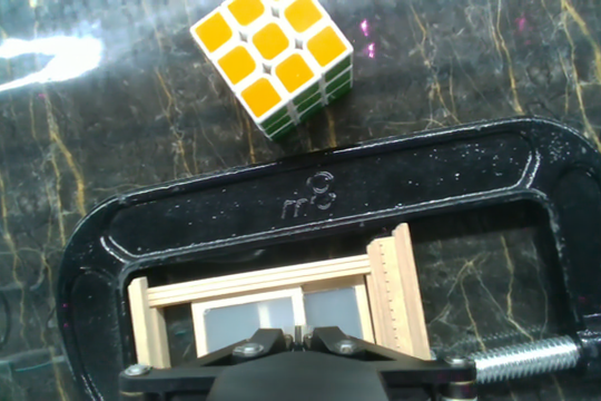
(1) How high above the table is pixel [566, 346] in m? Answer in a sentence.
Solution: Its height is 0.019 m.
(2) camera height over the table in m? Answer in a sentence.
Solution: The camera is at 0.273 m.
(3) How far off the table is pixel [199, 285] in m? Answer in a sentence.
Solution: It's 0.016 m up.
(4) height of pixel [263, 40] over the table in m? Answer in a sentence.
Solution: It's 0.054 m up.
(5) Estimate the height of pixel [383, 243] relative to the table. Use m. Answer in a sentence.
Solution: It's 0.019 m up.
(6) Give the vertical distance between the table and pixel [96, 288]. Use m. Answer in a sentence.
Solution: Its height is 0.016 m.
